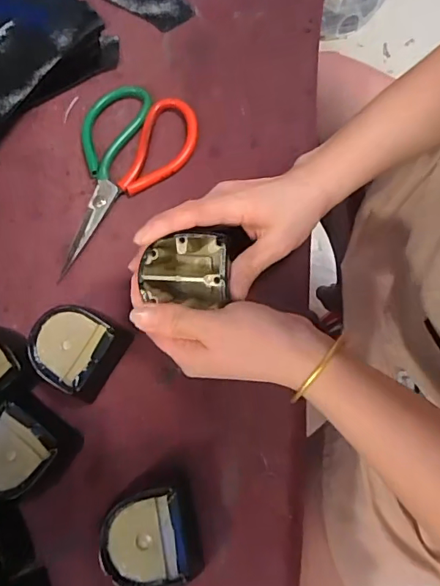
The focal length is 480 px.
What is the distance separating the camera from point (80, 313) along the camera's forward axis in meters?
0.369

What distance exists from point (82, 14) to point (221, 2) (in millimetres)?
144

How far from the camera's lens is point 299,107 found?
43.9 centimetres

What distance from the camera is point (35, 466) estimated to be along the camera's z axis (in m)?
0.349

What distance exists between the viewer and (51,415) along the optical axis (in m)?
0.392

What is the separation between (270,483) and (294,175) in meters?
0.228

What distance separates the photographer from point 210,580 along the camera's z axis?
352 millimetres

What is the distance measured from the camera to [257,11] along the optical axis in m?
0.454

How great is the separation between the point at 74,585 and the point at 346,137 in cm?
38.0

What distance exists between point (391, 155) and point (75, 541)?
1.222ft

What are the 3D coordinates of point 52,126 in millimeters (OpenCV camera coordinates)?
(-164, -163, 445)

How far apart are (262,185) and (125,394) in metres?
0.197

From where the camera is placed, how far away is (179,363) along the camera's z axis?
1.081 feet

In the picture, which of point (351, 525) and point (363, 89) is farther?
point (363, 89)

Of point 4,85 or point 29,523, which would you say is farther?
point 4,85

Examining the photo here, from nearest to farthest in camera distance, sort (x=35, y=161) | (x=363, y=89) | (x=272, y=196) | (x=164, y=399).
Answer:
(x=272, y=196) → (x=164, y=399) → (x=35, y=161) → (x=363, y=89)

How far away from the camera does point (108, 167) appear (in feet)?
1.395

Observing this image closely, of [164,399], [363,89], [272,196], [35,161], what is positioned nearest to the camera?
[272,196]

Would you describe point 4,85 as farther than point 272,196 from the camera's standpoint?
Yes

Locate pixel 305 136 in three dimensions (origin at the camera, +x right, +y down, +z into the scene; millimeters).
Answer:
(78, -147, 433)

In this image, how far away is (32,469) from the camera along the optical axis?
348 millimetres

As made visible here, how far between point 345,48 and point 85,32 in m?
0.987

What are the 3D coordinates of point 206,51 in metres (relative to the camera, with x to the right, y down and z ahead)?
(-0.013, -0.240, 0.447)
